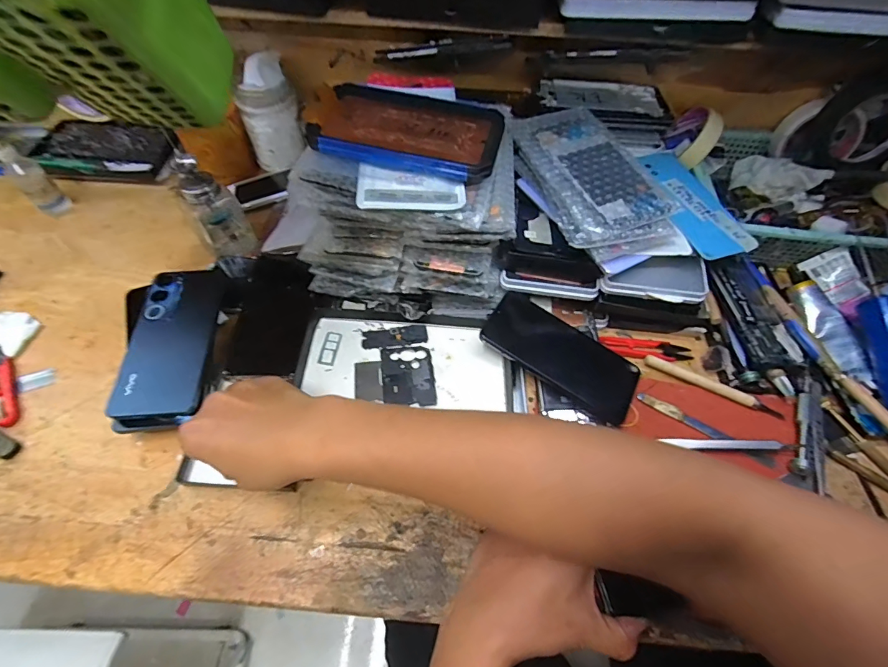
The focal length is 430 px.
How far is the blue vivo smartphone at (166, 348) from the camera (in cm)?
42.7
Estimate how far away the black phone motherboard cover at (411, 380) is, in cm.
41.3
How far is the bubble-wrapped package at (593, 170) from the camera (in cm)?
43.7
